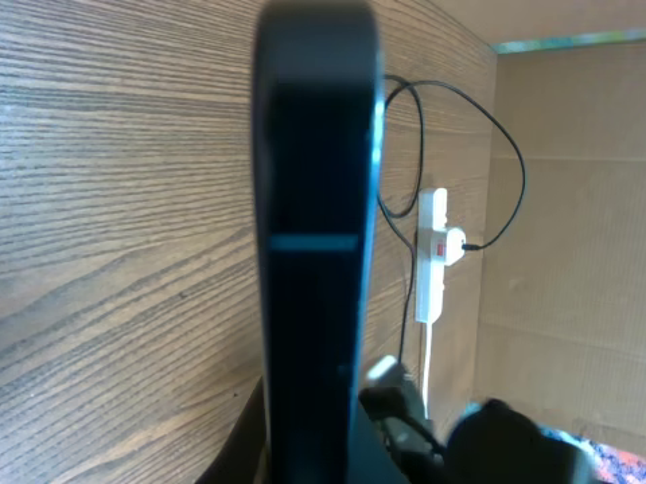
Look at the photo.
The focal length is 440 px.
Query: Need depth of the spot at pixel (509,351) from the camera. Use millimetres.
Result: 1005 mm
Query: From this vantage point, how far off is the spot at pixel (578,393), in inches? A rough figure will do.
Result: 37 in
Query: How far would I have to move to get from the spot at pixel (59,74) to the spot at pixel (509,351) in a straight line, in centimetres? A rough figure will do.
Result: 102 cm
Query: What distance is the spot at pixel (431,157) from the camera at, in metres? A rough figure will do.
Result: 0.66 m
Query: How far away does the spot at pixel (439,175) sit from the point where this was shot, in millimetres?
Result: 698 mm
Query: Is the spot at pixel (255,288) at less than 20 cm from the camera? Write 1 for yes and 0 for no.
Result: 0
